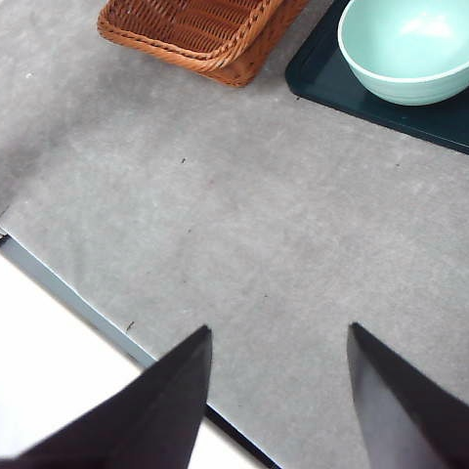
Compared with the fingertips, the pale green bowl seen at x=416, y=53 sits off to the side by 11.6 cm right.
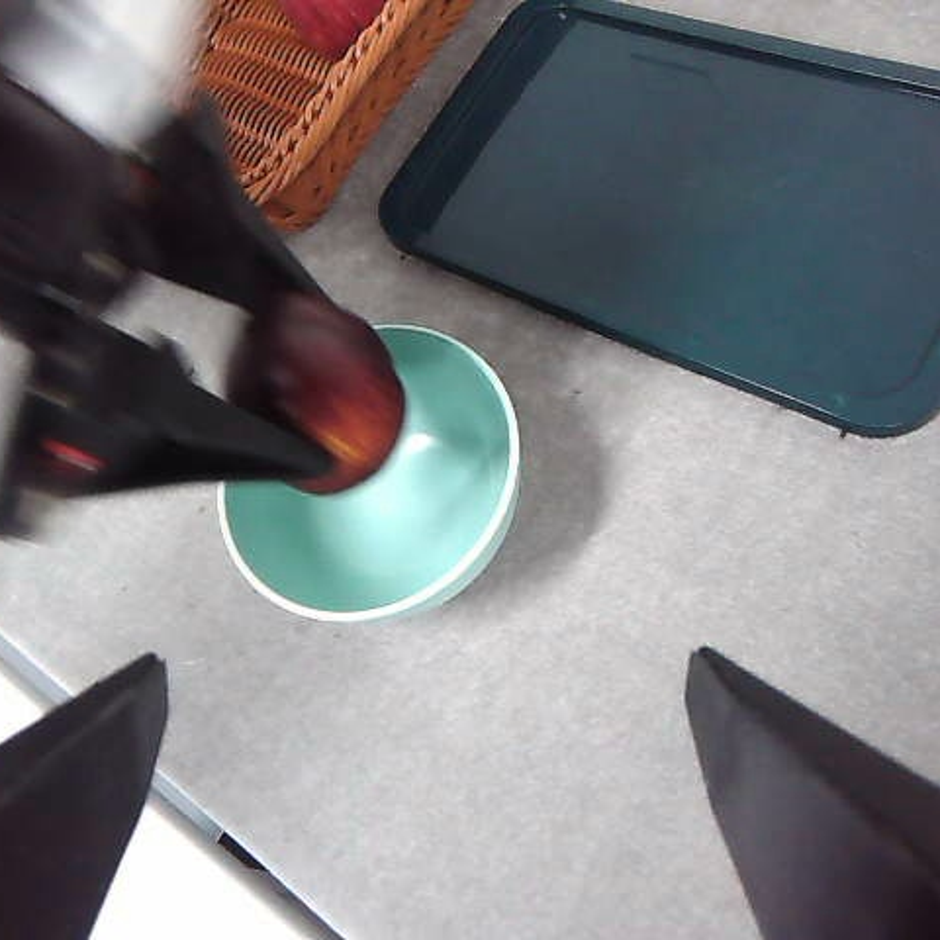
Compared with the fingertips, the basket seen at x=314, y=147 sits off to the side by 5.1 cm left.
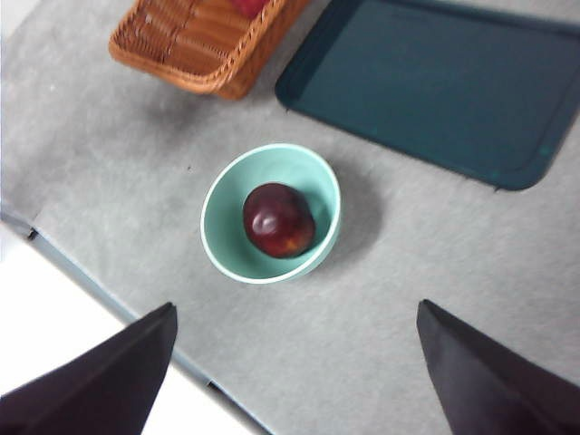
Compared with the fingertips, the teal bowl seen at x=293, y=165 sits off to the side by 0.4 cm left.
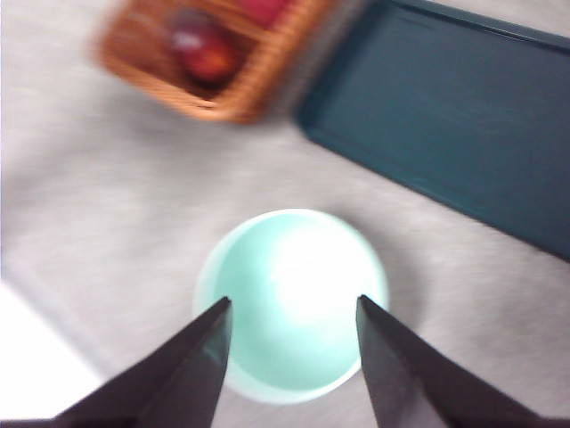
Compared with the fingertips, the red fruit seen at x=205, y=49 sits off to the side by 7.5 cm left.
